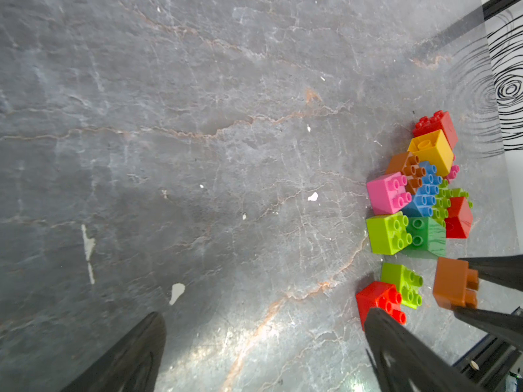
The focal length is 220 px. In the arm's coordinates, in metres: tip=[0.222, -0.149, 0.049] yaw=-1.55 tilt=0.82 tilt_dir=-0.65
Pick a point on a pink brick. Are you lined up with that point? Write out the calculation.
Pink brick: pixel (390, 196)
Going straight down, the gripper lands at: (222, 297)
Offset right in the picture ≈ 0.155 m
Offset up in the picture ≈ 0.065 m
Picture right, in the arm's axes = (cos(yaw), sin(yaw)) = (cos(-1.55), sin(-1.55)) = (0.021, -1.000)
Picture up, in the arm's axes = (-sin(yaw), cos(yaw)) = (1.000, 0.021)
Move = offset right × picture right + offset up × picture up = 0.155 × (0.021, -1.000) + 0.065 × (1.000, 0.021) = (0.068, -0.154) m
New position = tip + move = (0.222, -0.149) + (0.068, -0.154) = (0.290, -0.303) m
Length of the move = √(0.068² + (-0.154)²) = 0.168 m
Lined up (within 0.02 m)? 0.168 ≥ 0.02, so no
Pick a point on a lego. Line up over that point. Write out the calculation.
Lego: pixel (455, 287)
Going straight down, the gripper lands at: (222, 297)
Offset right in the picture ≈ 0.168 m
Offset up in the picture ≈ -0.005 m (measured parallel to the ground, though from here the point appears above the landing spot)
Picture right, in the arm's axes = (cos(yaw), sin(yaw)) = (cos(-1.55), sin(-1.55)) = (0.021, -1.000)
Picture up, in the arm's axes = (-sin(yaw), cos(yaw)) = (1.000, 0.021)
Move = offset right × picture right + offset up × picture up = 0.168 × (0.021, -1.000) + (-0.005) × (1.000, 0.021) = (-0.001, -0.168) m
New position = tip + move = (0.222, -0.149) + (-0.001, -0.168) = (0.221, -0.317) m
Length of the move = √((-0.001)² + (-0.168)²) = 0.168 m
Lined up before moving (within 0.02 m)? 0.168 ≥ 0.02, so no
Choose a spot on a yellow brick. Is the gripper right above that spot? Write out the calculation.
Yellow brick: pixel (429, 146)
Going straight down, the gripper lands at: (222, 297)
Offset right in the picture ≈ 0.242 m
Offset up in the picture ≈ 0.126 m
Picture right, in the arm's axes = (cos(yaw), sin(yaw)) = (cos(-1.55), sin(-1.55)) = (0.021, -1.000)
Picture up, in the arm's axes = (-sin(yaw), cos(yaw)) = (1.000, 0.021)
Move = offset right × picture right + offset up × picture up = 0.242 × (0.021, -1.000) + 0.126 × (1.000, 0.021) = (0.131, -0.239) m
New position = tip + move = (0.222, -0.149) + (0.131, -0.239) = (0.353, -0.388) m
Length of the move = √(0.131² + (-0.239)²) = 0.273 m
Lined up (within 0.02 m)? 0.273 ≥ 0.02, so no
